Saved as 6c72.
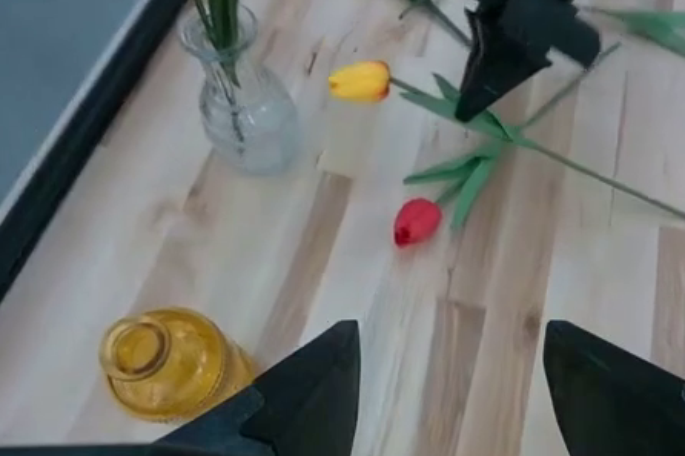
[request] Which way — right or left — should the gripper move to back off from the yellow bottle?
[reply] Right.
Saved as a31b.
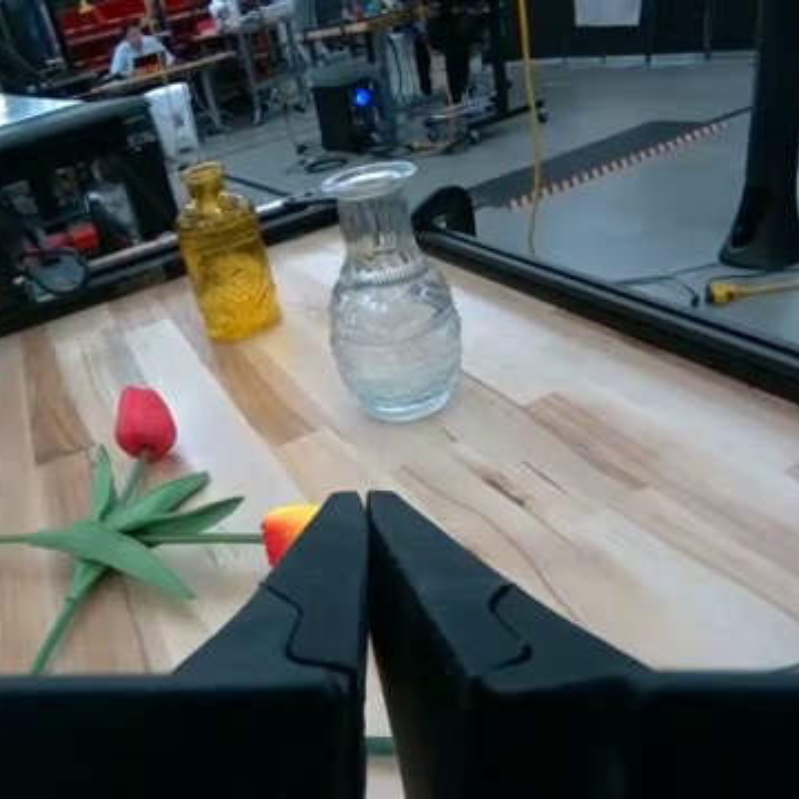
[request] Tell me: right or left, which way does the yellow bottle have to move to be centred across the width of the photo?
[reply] Right.
